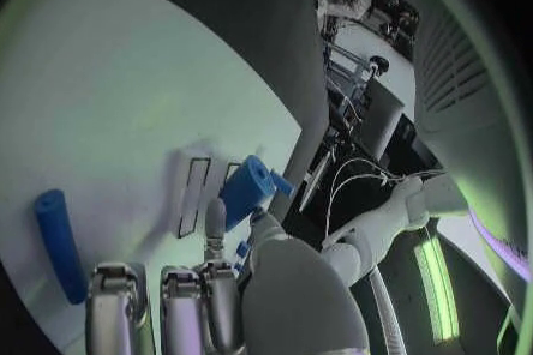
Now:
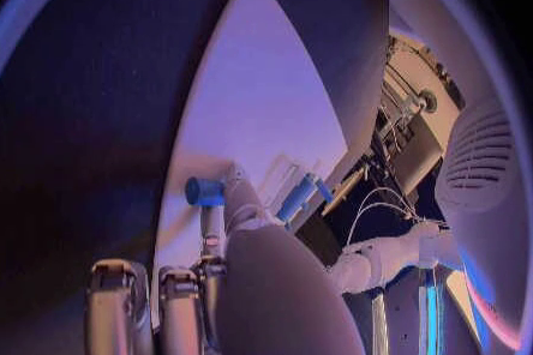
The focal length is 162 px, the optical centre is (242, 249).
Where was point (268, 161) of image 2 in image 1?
[155, 172]
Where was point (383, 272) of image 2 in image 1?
[373, 252]
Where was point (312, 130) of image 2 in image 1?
[223, 104]
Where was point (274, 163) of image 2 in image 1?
[171, 172]
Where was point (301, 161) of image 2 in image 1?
[228, 155]
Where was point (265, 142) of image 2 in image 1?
[128, 147]
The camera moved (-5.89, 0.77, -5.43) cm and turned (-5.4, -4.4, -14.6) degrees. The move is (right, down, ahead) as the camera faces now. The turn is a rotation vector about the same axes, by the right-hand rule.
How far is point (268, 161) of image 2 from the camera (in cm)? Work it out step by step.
Same point in image 1: (155, 172)
Lens distortion: too large to triangulate
Estimated depth ~ 14.1 cm
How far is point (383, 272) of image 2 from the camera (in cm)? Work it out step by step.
Same point in image 1: (373, 252)
Lens distortion: too large to triangulate
Estimated depth ~ 34.8 cm
